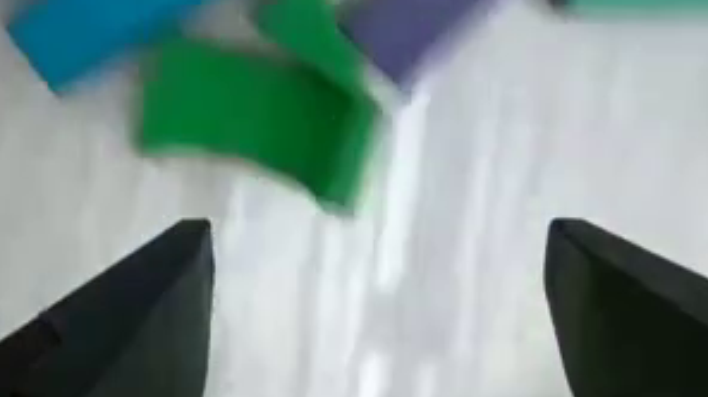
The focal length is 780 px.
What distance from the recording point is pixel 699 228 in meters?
0.26

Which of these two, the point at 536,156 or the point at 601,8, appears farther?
the point at 536,156

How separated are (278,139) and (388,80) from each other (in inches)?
1.37

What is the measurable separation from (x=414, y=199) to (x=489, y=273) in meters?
0.04

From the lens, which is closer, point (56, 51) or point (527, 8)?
point (56, 51)

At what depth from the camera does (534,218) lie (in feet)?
0.83

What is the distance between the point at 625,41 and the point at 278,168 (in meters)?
0.11

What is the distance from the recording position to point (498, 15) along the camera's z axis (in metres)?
0.23

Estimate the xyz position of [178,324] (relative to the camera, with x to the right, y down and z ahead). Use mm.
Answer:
(-20, 14, 89)

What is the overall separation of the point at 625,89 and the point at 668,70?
0.049 feet

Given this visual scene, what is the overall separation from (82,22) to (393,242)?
0.11m

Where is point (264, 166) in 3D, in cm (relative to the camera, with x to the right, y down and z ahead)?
(-2.6, -0.9, 22.1)

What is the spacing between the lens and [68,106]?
21.9 centimetres

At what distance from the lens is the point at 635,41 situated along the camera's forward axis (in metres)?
0.24

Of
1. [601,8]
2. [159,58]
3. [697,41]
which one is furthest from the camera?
[697,41]

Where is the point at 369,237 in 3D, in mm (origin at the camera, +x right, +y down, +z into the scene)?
(4, 12, 245)

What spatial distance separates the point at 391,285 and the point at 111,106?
0.10 meters

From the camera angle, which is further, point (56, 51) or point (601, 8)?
point (601, 8)

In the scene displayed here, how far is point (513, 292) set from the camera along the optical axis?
0.26 m

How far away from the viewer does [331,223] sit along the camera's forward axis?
0.24 m

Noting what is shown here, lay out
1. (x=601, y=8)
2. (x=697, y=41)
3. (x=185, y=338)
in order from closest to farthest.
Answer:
1. (x=185, y=338)
2. (x=601, y=8)
3. (x=697, y=41)

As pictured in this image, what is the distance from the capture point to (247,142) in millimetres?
218

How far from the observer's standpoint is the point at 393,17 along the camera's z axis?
0.21 meters
